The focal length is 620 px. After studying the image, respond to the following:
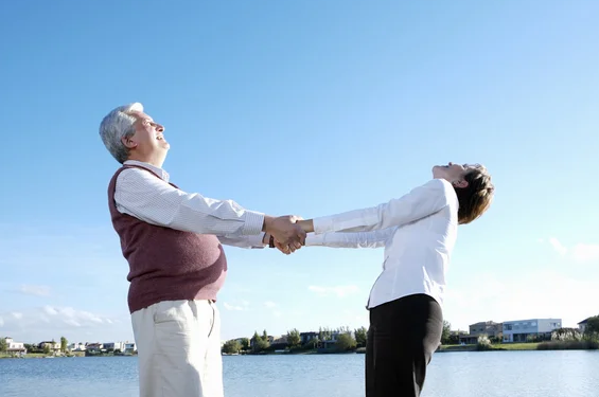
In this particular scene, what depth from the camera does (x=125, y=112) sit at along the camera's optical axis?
326 centimetres

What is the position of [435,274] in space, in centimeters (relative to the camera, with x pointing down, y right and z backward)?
(37, 66, -300)

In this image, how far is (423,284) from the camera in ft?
9.59

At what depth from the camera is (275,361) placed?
216ft

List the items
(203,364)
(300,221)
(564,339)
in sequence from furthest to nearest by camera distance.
1. (564,339)
2. (300,221)
3. (203,364)

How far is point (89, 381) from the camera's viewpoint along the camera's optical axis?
124 ft

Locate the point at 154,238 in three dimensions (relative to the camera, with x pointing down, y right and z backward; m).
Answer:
(0.19, -0.68, -2.89)

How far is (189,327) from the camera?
2800mm

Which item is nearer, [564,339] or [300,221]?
[300,221]

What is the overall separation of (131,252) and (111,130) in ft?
2.29

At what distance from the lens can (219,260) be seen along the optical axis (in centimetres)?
310

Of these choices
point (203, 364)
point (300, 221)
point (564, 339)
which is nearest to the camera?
point (203, 364)

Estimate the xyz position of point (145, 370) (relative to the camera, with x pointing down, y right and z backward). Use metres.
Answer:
(0.77, -0.69, -2.78)

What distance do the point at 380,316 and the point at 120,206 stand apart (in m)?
1.37

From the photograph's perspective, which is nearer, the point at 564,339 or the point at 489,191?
the point at 489,191

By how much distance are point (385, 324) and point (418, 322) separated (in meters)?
0.16

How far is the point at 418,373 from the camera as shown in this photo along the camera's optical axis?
9.53ft

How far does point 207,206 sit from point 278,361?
64494 mm

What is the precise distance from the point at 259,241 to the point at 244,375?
124 ft

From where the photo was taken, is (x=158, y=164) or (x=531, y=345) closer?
(x=158, y=164)

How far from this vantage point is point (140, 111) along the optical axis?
10.9ft

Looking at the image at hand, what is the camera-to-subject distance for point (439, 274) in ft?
9.94

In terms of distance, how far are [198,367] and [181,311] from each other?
0.87ft
